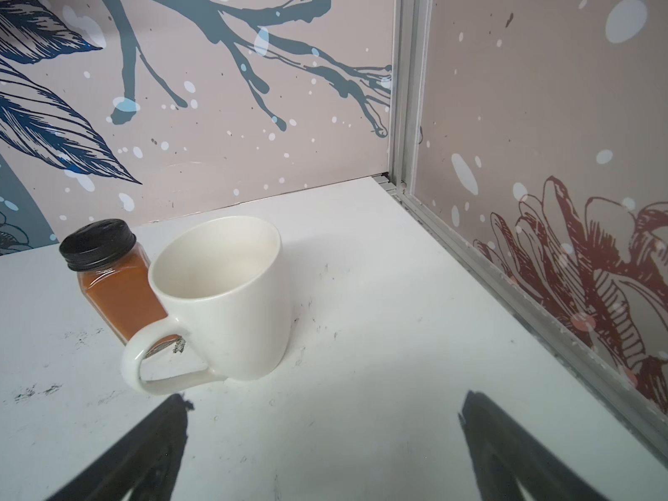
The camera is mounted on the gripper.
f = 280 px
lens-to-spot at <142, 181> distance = 0.426 meters
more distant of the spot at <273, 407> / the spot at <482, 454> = the spot at <273, 407>
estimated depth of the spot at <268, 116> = 0.431 meters
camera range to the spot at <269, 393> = 0.214 meters
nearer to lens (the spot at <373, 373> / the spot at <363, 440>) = the spot at <363, 440>
